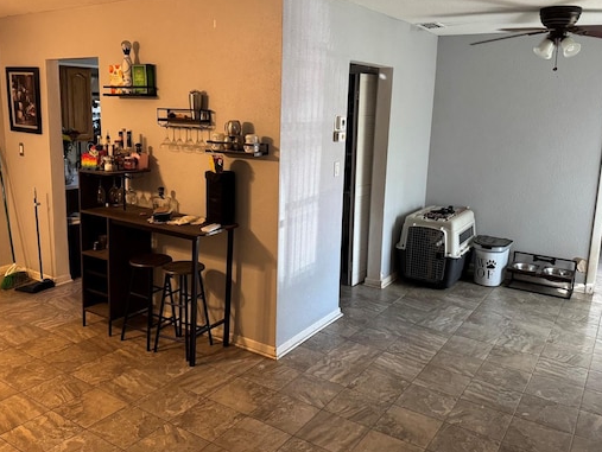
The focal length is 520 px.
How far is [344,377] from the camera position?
335 centimetres

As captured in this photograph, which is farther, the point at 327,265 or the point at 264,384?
the point at 327,265

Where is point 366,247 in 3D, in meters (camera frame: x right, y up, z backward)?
(0.62, -0.20, -5.00)

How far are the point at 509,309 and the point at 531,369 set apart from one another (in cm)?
114

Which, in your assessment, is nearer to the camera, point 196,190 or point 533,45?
point 196,190

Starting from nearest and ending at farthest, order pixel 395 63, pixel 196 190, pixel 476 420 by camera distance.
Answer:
1. pixel 476 420
2. pixel 196 190
3. pixel 395 63

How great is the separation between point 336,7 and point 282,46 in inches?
28.9

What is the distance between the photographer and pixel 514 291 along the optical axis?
201 inches

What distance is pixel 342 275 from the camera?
5025 mm

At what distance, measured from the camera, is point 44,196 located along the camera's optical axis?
4.64 meters

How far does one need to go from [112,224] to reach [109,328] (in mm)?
763

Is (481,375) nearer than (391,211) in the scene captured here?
Yes

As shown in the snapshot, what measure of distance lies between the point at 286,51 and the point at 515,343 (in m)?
2.70

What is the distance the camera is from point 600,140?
191 inches

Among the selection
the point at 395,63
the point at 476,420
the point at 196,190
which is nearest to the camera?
the point at 476,420

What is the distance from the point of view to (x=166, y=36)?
353 centimetres

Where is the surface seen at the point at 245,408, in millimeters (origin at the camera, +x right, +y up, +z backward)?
(-318, -1031, -2951)

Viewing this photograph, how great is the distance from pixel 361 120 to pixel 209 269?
1.98m

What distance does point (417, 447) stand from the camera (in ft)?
8.86

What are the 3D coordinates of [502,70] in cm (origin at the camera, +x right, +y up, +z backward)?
(197, 152, -509)

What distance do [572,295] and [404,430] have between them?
3.00 m

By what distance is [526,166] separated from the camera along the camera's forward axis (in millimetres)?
5174

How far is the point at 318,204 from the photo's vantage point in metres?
3.77
